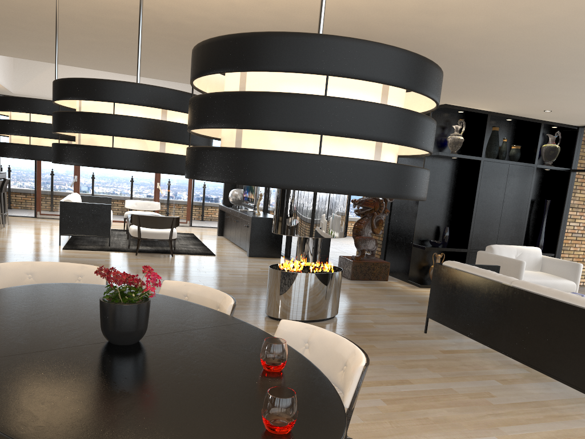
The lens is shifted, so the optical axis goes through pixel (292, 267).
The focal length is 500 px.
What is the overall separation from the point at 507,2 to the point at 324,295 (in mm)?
3009

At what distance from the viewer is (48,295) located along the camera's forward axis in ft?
8.15

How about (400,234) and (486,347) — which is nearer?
(486,347)

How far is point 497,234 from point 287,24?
17.2 ft

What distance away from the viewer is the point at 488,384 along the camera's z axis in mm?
3972

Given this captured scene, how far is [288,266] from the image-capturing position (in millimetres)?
5207

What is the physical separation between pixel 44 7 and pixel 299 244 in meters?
3.18

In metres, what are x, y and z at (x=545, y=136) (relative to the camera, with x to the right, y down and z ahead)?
(4.24, -2.19, 8.44)

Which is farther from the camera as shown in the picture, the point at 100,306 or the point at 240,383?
the point at 100,306

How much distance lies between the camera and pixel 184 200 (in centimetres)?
1310

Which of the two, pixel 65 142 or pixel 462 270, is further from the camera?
pixel 462 270

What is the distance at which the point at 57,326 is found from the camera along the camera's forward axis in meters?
2.04

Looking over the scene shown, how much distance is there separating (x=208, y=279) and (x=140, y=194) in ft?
28.0

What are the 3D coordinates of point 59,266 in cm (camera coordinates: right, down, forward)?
(-144, -1, 311)

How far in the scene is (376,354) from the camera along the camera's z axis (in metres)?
4.44

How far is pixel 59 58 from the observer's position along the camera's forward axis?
263 inches

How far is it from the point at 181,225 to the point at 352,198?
6.14 meters

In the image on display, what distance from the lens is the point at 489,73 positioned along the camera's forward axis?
531cm

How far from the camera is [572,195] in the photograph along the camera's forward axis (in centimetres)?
831

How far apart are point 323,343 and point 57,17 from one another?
1.93 meters

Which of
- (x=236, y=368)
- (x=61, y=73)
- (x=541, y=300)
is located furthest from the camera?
(x=61, y=73)

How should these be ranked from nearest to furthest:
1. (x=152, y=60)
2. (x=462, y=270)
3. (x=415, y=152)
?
(x=415, y=152) → (x=462, y=270) → (x=152, y=60)

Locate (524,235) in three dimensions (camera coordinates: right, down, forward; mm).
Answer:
(3786, -533, 8242)
